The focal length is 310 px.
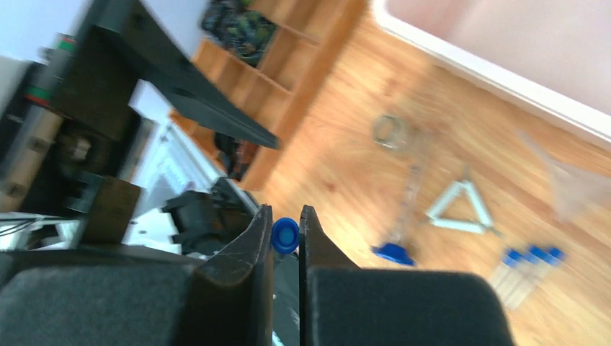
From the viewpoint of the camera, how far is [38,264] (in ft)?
0.383

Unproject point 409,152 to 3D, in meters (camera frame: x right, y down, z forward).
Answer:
(0.143, -0.025, 0.413)

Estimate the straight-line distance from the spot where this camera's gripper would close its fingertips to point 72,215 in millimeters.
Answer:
117

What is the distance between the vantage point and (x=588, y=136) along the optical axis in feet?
0.952

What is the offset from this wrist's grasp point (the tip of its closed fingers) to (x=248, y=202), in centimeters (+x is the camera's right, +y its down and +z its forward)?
(-9.1, 3.5, 40.1)

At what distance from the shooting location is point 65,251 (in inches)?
5.49

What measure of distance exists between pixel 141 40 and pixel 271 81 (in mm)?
362

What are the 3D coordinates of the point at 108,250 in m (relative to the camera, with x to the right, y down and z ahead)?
(-0.098, 0.040, 0.156)

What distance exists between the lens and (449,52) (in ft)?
0.844

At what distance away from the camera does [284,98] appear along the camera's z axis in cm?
52.8

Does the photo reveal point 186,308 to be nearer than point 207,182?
Yes

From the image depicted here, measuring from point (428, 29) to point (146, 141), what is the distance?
1.132ft

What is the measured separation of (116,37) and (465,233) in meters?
0.386

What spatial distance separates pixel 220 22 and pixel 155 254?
1.588 feet

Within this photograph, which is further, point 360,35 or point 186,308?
point 360,35

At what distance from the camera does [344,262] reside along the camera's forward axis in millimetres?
80

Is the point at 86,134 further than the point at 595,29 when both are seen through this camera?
No

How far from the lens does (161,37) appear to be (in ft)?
0.503

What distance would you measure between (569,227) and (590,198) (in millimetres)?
35

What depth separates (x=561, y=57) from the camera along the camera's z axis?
1.094 ft

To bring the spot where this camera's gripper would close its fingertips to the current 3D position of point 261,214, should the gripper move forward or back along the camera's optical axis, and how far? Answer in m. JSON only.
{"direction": "back", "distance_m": 0.024}

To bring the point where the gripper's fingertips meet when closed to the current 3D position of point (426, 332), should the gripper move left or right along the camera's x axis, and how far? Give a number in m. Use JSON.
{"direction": "right", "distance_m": 0.018}

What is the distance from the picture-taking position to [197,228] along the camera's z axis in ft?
1.392

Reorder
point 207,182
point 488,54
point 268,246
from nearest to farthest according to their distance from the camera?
point 268,246 < point 488,54 < point 207,182

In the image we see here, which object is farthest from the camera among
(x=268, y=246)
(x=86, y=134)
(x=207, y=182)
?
(x=207, y=182)

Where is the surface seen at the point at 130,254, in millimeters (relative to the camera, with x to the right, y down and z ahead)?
(-86, 42, 154)
